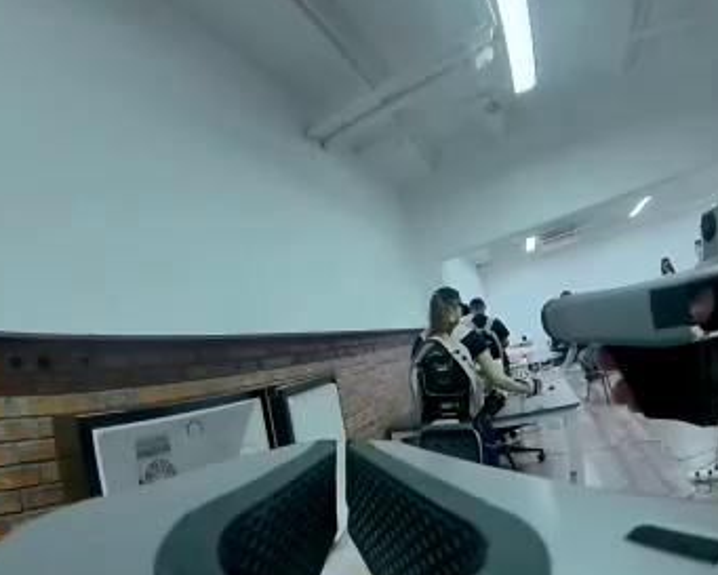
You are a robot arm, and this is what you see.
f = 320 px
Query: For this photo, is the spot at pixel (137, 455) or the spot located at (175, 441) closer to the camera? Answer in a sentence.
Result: Checking the spot at pixel (137, 455) against the spot located at (175, 441), the one with less depth is the spot at pixel (137, 455).
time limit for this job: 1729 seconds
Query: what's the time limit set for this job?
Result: 1729 seconds
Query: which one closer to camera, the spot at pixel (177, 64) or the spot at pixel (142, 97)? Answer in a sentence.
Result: Between the spot at pixel (177, 64) and the spot at pixel (142, 97), the one closer to the camera is the spot at pixel (142, 97).
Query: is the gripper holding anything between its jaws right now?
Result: no, nothing visible
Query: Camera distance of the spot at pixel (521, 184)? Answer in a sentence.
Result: The photo places the spot at pixel (521, 184) at a depth of 2916 millimeters.
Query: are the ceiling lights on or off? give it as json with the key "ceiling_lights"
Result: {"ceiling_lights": "on"}
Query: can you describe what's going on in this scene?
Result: it's a bright indoor room with white upper walls, a brick lower section and strip lights on the ceiling. a couple of people wearing backpack-like gear are at a white table, and there are black-framed panels by the brick wall. the gripper's jaws are at the bottom, and a hand near a grey device shows at the right edge.
